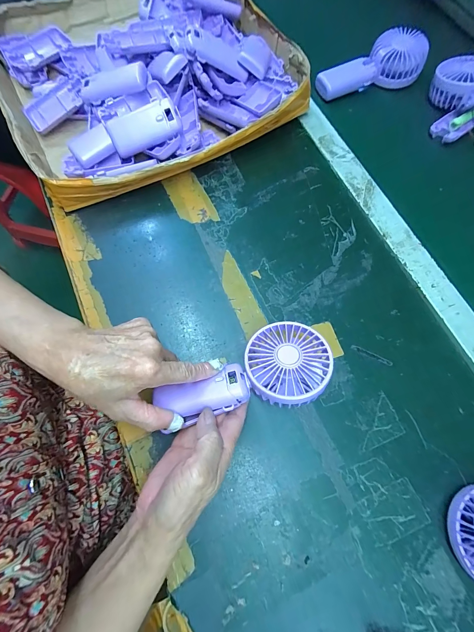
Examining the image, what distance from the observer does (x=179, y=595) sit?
0.873 ft

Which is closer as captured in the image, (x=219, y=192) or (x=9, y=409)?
(x=9, y=409)

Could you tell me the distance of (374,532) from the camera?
28.8 centimetres

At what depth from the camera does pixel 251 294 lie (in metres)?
0.368

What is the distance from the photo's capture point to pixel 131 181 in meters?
0.376

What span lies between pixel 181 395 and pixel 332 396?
171 millimetres

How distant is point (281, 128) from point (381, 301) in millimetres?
311

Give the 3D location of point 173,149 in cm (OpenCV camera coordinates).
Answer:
(-8.7, -23.0, 39.9)

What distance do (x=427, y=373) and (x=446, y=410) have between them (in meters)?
0.043

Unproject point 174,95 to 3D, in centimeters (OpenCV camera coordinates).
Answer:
(-9.4, -33.0, 43.2)

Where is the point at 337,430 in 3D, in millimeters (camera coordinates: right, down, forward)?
(111, 126, 319)

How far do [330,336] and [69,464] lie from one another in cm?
30.6

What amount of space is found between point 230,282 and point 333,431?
213mm

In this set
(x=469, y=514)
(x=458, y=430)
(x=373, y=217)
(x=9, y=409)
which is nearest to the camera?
(x=9, y=409)

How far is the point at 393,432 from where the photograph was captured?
32.0cm

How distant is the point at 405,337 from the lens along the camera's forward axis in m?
0.354

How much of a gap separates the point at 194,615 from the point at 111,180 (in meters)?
0.470

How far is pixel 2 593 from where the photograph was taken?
177 mm

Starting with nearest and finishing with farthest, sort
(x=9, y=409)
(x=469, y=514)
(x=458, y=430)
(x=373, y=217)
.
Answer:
(x=9, y=409), (x=469, y=514), (x=458, y=430), (x=373, y=217)

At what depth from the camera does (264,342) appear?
30.7 centimetres

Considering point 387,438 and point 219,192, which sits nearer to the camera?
point 387,438

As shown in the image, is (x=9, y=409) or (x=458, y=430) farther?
(x=458, y=430)

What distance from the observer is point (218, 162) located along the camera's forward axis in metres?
0.432
